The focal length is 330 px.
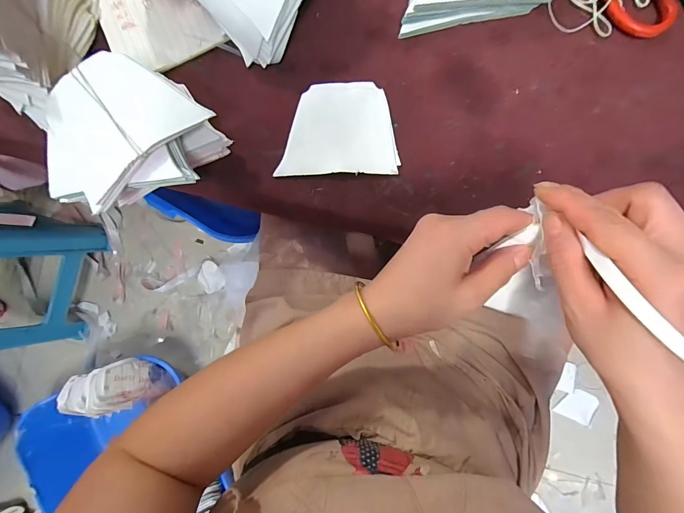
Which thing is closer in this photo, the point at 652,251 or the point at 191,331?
the point at 652,251

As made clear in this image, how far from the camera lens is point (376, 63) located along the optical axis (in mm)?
333

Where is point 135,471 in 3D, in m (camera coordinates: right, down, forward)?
(-0.125, 0.130, 0.199)

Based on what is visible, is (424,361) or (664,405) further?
(424,361)

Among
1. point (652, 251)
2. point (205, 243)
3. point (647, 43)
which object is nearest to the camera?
point (652, 251)

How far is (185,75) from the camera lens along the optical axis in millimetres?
337

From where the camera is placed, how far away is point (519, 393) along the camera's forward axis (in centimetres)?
38.3

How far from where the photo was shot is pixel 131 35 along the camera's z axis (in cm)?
34.6

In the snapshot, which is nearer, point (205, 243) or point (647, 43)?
point (647, 43)

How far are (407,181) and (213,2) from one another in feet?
0.781

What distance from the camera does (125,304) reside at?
1.046 meters

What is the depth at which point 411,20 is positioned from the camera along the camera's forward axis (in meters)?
0.317

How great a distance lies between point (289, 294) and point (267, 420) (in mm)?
196

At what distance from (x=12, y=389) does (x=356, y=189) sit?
1408 mm

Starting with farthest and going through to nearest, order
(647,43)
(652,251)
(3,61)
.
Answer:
(647,43)
(3,61)
(652,251)

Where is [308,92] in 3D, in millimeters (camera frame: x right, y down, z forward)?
(-34, -168, 337)

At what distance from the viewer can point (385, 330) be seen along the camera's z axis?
0.217 m

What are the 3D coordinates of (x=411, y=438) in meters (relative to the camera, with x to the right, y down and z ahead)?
(0.060, 0.155, 0.281)

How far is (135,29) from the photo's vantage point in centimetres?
34.5

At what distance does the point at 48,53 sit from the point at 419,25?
0.355 m

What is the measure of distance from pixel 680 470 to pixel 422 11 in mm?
390

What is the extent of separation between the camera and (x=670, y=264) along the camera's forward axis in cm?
15.9

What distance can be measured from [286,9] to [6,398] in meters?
1.460
